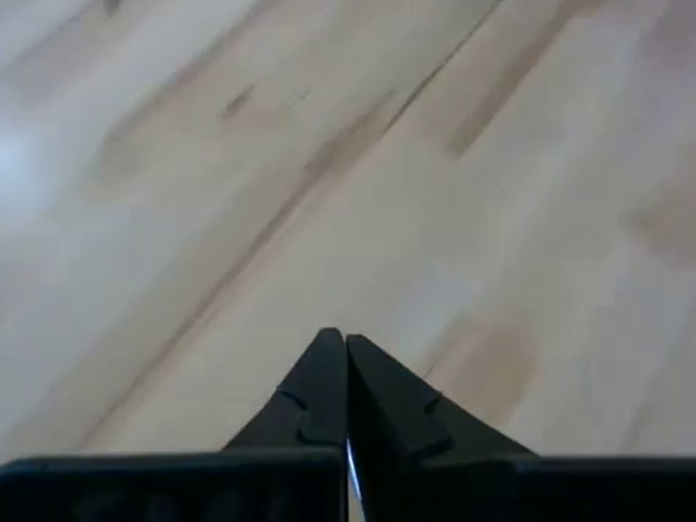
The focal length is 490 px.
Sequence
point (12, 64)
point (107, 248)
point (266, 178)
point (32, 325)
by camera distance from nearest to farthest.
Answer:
1. point (32, 325)
2. point (107, 248)
3. point (266, 178)
4. point (12, 64)

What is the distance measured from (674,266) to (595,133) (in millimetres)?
87

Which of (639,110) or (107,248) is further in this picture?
(639,110)

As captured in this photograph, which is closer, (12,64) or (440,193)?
(440,193)

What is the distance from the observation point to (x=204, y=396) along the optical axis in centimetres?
21.9

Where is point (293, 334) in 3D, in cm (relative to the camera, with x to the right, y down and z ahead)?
(-2.7, 3.5, 23.4)

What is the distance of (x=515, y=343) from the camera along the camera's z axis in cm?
23.9

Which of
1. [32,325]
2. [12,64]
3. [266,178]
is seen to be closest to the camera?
[32,325]

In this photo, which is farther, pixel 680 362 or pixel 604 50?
pixel 604 50

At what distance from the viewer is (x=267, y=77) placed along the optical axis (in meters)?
0.303

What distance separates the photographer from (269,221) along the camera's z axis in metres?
0.259

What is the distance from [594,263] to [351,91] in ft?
0.549

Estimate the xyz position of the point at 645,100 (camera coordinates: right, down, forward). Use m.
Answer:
(0.177, -0.096, 0.308)

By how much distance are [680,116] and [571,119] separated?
6.4 cm

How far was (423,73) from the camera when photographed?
12.21 inches

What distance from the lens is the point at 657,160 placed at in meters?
0.290

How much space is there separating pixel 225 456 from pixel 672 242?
292 mm

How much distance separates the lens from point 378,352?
0.314 feet

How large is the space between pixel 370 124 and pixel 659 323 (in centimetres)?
18.1

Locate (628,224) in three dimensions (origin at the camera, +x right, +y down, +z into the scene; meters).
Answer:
(0.147, -0.019, 0.271)

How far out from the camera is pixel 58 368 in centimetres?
21.9

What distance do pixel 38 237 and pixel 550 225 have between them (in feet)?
0.894

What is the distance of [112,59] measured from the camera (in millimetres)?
303
